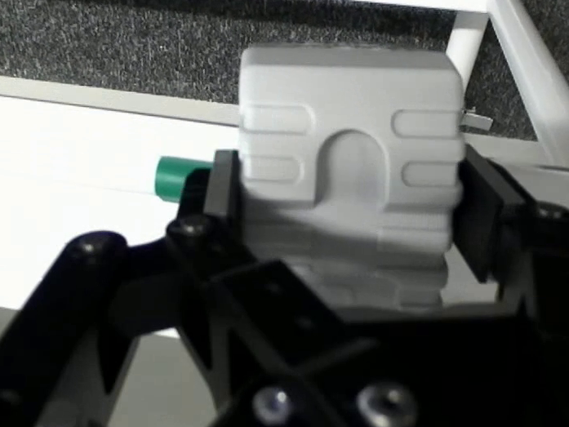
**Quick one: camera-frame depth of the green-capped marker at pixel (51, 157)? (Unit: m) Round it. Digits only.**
0.21

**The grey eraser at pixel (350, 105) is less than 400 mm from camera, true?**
yes

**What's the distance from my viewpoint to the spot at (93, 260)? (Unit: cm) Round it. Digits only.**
12

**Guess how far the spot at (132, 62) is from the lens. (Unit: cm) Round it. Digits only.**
93

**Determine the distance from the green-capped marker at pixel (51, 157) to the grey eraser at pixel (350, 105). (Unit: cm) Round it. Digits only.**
12

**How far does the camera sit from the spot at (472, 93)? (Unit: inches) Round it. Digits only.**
34

